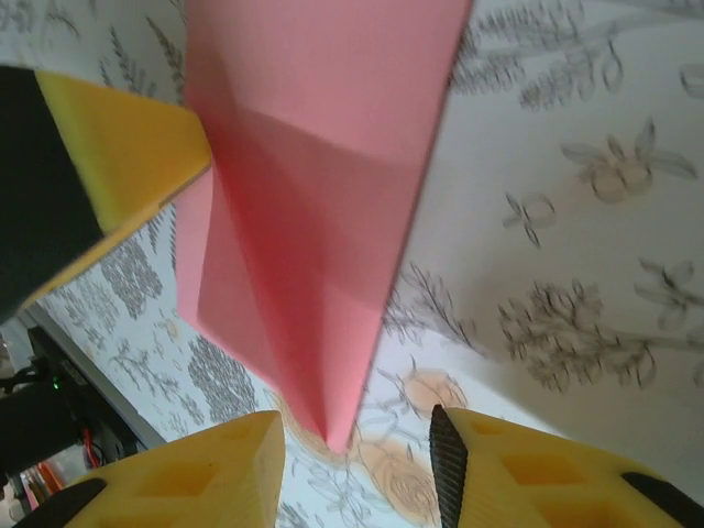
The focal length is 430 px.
Which sits in front relative to the camera, the point at x=619, y=92 or the point at x=228, y=375?
A. the point at x=619, y=92 B. the point at x=228, y=375
A.
Estimate, in the real 3D scene, the distance from the point at x=3, y=381 to the point at x=537, y=100.
A. 49.7 cm B. 94.1 cm
A.
Less than 30 cm from the camera: is that where the point at x=3, y=381 is?
A. Yes B. No
B.
In this picture, how far from the camera is the point at x=493, y=128?
A. 5.2 cm B. 8.4 cm
B.
Order the point at x=537, y=100 and the point at x=88, y=31 by distance to the camera: which is closest?
A. the point at x=537, y=100 B. the point at x=88, y=31
A.
What's the range from the camera to the point at x=309, y=155?
A. 11.7 cm B. 7.9 cm
A.
